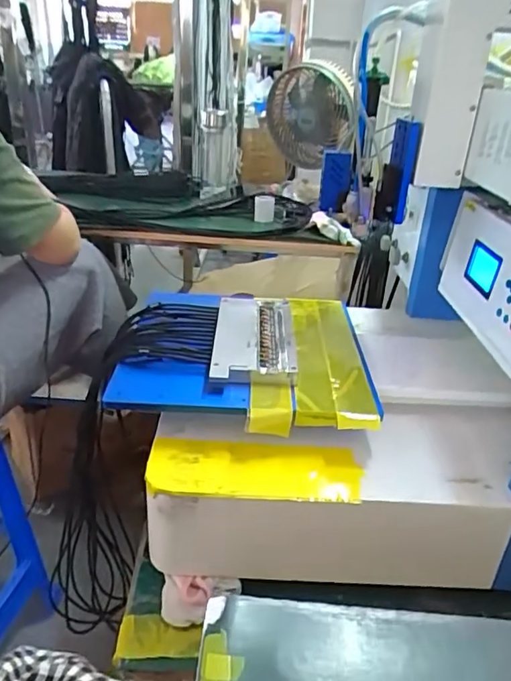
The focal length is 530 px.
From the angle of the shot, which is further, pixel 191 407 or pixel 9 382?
pixel 9 382

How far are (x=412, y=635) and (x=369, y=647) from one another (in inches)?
1.17

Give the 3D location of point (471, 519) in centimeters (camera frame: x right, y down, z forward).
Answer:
(20.8, 17.3, 51.3)

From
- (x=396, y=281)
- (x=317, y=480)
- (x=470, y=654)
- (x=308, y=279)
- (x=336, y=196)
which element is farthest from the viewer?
(x=308, y=279)

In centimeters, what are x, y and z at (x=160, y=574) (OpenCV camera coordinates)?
(-10.1, 25.0, 56.9)

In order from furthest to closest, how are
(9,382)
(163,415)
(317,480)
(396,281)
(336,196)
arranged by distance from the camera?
1. (396,281)
2. (9,382)
3. (336,196)
4. (163,415)
5. (317,480)

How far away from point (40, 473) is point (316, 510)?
99.5cm

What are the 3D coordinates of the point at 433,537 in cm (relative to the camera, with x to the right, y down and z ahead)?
(17.3, 19.1, 51.7)

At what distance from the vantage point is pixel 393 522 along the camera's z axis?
514 mm

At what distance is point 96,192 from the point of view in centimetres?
120.5

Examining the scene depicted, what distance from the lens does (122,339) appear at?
25.58 inches

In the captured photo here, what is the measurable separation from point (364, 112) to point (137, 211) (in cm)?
57.1

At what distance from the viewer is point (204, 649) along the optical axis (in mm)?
319

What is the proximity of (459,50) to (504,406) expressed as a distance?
44.0 centimetres

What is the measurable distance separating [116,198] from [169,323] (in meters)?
0.621

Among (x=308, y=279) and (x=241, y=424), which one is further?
(x=308, y=279)

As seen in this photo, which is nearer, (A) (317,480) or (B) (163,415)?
(A) (317,480)

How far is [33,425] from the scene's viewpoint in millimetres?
1245

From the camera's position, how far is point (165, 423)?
0.588 metres

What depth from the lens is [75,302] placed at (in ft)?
2.902

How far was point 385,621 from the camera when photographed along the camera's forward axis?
342 millimetres

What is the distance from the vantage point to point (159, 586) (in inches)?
22.21

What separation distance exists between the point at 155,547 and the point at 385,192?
1.769 ft
